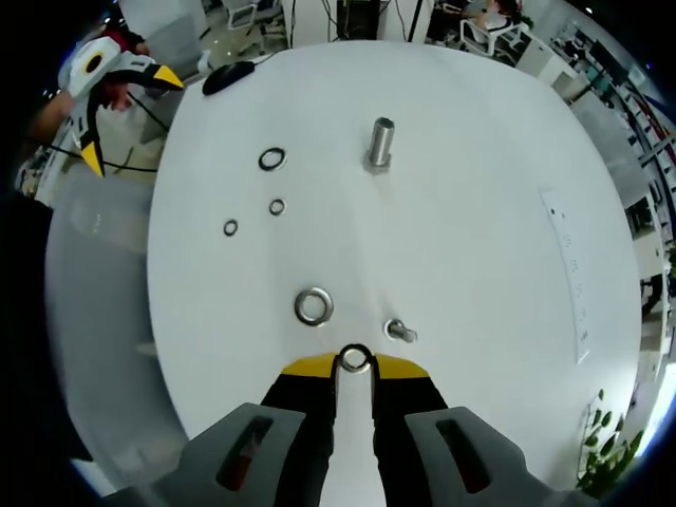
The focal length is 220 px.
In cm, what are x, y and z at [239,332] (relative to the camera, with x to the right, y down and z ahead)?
(-10.4, 7.2, 19.3)

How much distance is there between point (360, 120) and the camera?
25.0 centimetres

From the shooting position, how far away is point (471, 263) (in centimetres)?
21.1

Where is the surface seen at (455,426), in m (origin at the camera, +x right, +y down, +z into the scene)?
(0.033, 0.050, 0.047)

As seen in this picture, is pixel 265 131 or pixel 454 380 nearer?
pixel 454 380

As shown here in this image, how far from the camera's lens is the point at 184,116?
10.34 inches

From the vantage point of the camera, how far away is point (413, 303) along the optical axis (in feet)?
0.663

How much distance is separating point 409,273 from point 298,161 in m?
0.170

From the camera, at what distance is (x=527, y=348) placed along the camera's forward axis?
0.191 meters

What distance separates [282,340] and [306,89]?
1.116 ft

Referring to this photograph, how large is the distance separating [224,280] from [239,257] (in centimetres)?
2.9

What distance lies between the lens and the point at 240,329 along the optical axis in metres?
0.193

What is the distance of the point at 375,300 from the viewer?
7.95 inches

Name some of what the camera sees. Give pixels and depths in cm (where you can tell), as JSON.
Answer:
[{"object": "small bolt", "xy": [399, 331], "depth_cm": 19.0}, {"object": "washer", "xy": [355, 348]}]

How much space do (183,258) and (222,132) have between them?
183 millimetres

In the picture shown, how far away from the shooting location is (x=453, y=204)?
0.226m

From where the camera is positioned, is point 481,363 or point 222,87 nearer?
point 481,363

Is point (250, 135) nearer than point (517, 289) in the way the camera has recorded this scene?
No
